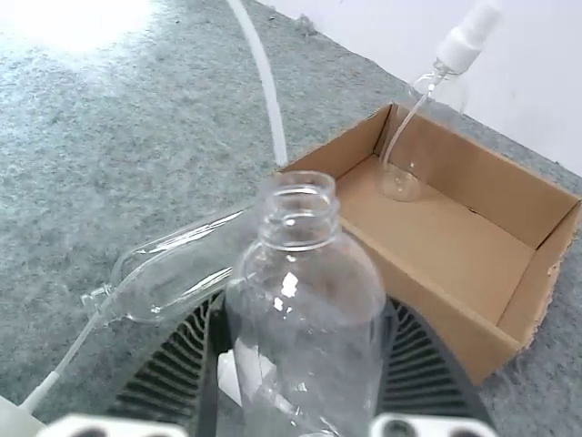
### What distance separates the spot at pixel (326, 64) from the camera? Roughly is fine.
52 cm from the camera.

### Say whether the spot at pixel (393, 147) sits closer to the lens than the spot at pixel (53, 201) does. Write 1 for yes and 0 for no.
0

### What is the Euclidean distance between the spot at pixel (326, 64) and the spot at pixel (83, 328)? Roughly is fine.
Close to 42 cm.

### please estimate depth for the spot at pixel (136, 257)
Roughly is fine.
It's about 26 cm away.

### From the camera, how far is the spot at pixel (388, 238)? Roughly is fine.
Roughly 33 cm.

